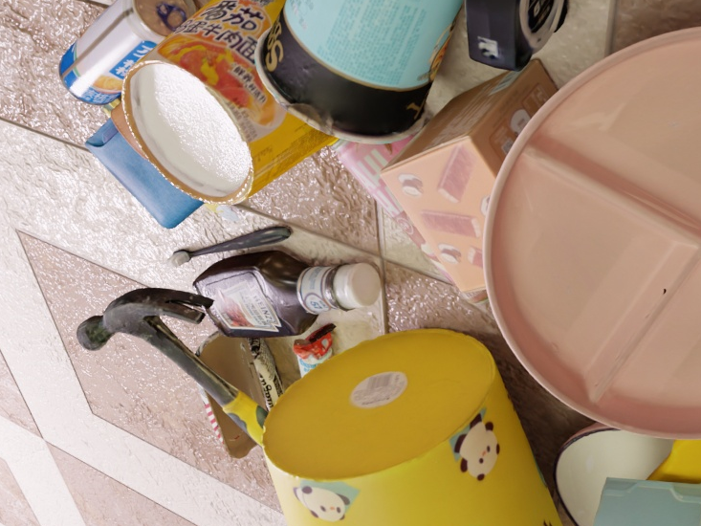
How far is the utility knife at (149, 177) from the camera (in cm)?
76.0
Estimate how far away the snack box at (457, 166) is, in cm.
52.7
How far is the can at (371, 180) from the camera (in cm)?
59.2
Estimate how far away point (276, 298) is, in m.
0.738
